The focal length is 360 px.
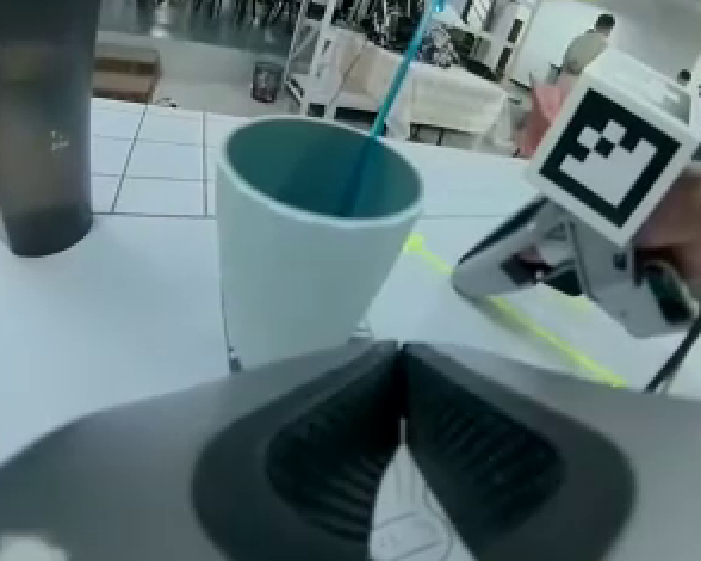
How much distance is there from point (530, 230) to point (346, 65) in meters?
1.771

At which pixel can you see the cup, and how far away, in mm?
[315,249], 109 mm

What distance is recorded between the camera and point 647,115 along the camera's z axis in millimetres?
116

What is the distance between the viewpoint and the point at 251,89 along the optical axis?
8.381 ft

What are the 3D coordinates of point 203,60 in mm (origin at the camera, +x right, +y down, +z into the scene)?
(-1186, -1598, 2336)

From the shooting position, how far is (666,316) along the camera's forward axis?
0.577 feet

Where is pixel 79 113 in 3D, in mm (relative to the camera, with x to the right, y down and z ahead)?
(-152, -80, 161)

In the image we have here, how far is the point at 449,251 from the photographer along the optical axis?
320 mm

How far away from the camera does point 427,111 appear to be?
4.311 ft

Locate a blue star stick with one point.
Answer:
(413,44)

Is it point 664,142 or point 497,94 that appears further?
point 497,94

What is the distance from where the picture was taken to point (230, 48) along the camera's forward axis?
7.682ft

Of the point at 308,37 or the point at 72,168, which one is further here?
the point at 308,37

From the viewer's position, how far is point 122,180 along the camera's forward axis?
267 mm

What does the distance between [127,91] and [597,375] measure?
2527 millimetres

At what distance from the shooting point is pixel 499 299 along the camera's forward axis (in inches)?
11.37

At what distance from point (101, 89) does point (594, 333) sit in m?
2.565

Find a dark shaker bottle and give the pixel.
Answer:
[39, 82]

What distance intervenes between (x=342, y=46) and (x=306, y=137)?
6.122 feet

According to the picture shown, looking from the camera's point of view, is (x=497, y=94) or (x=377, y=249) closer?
(x=377, y=249)
